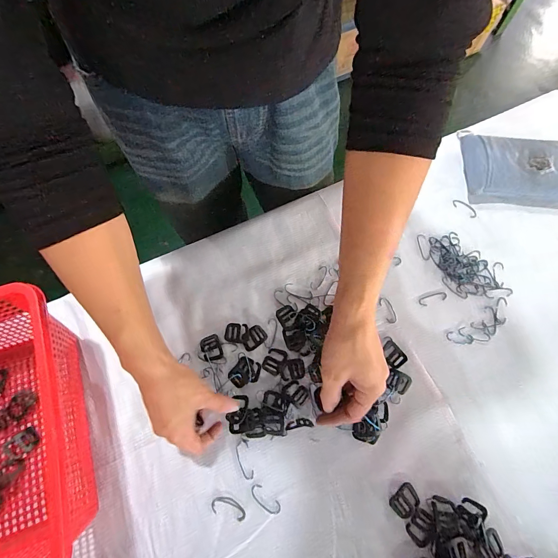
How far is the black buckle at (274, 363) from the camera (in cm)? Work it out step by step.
Edge pixels: (281, 349), (268, 372)
Real size ~ 3.4 cm
Apparent size = sqrt((281 - 268)**2 + (372 - 349)**2) = 26 px
Focal length ~ 320 px
Depth = focal length * real size / apparent size = 320 * 3.4 / 26 = 41.8 cm
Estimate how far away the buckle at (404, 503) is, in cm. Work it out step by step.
Edge pixels: (415, 490), (394, 511)
Real size ~ 3.4 cm
Apparent size = sqrt((415 - 394)**2 + (511 - 490)**2) = 30 px
Depth = focal length * real size / apparent size = 320 * 3.4 / 30 = 36.3 cm
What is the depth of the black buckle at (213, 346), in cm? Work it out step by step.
Edge pixels: (208, 336), (214, 361)
Real size ~ 3.4 cm
Apparent size = sqrt((214 - 208)**2 + (361 - 336)**2) = 26 px
Depth = focal length * real size / apparent size = 320 * 3.4 / 26 = 41.8 cm
